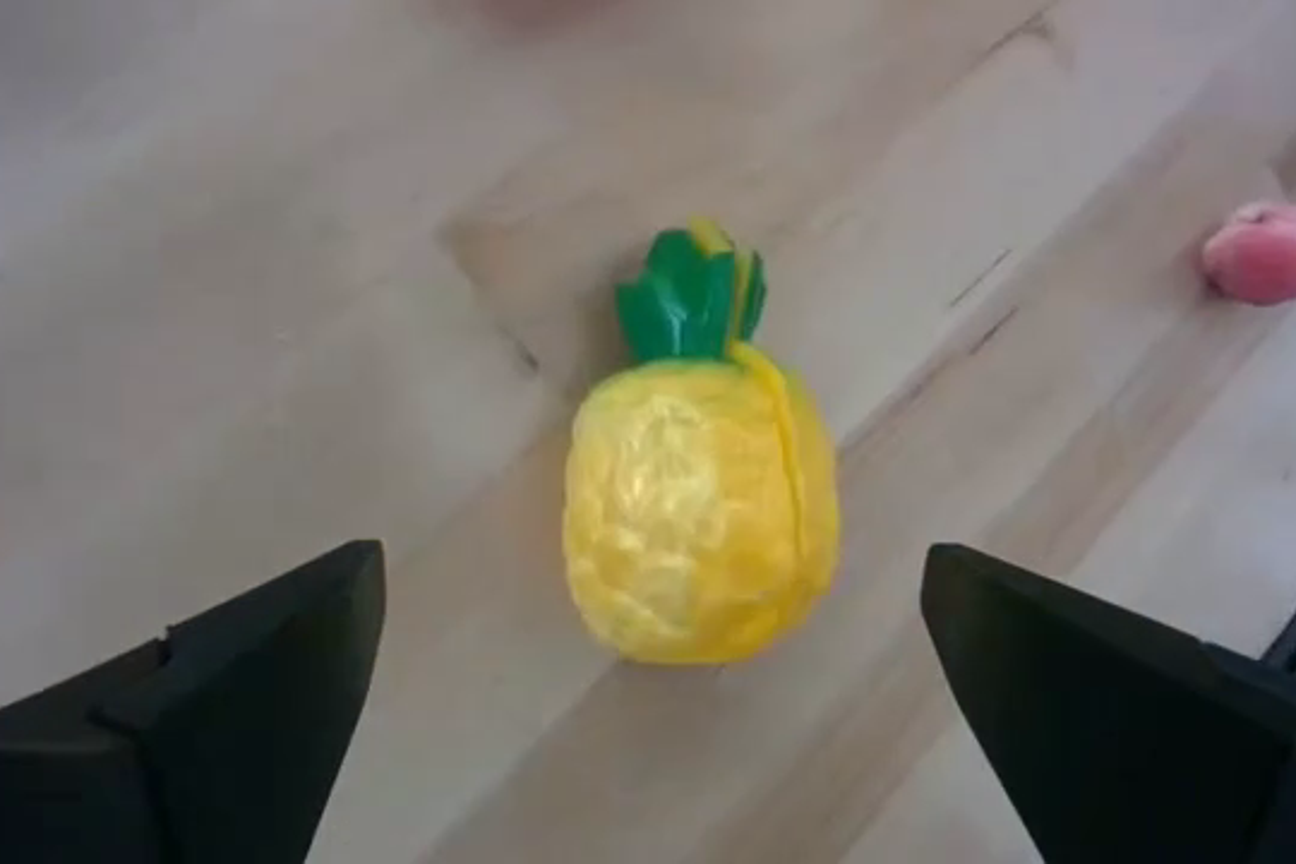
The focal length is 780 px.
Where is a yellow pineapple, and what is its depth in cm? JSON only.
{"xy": [699, 490], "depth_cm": 11.8}
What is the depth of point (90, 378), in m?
0.129
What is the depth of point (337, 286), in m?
0.141
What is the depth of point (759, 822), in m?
0.173
